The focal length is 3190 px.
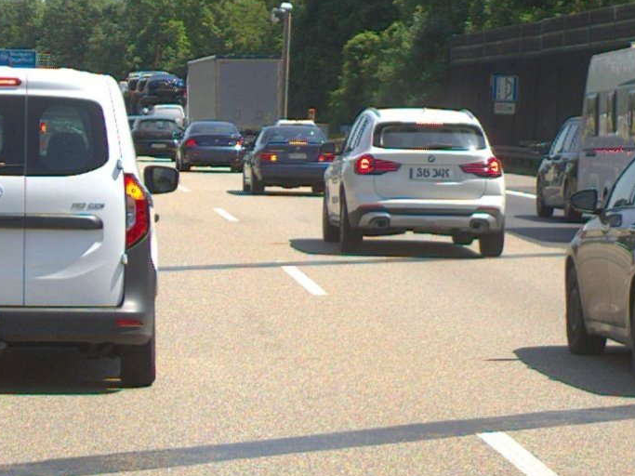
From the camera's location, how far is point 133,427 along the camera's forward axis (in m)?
15.8

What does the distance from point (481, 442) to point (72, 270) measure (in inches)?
105

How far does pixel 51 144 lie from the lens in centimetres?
1675

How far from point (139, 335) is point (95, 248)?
70 centimetres

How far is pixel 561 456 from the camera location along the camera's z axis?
14721mm

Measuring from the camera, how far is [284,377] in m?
18.8

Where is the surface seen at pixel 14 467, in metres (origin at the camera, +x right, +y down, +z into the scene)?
(-1.31, 0.99, 13.82)

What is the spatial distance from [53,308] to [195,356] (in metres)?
3.72

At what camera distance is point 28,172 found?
54.7 feet

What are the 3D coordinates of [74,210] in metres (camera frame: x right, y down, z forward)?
(-1.28, -0.14, 16.70)

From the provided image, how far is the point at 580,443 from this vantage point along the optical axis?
1524cm

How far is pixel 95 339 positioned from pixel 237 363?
3338 mm

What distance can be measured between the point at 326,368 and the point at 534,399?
2272mm

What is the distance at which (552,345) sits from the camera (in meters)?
21.8

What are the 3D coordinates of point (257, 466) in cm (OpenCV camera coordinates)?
(-26, 99, 1400)

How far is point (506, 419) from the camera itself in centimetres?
1662

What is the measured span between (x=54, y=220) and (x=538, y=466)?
3564 mm

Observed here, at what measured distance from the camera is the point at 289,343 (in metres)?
21.9
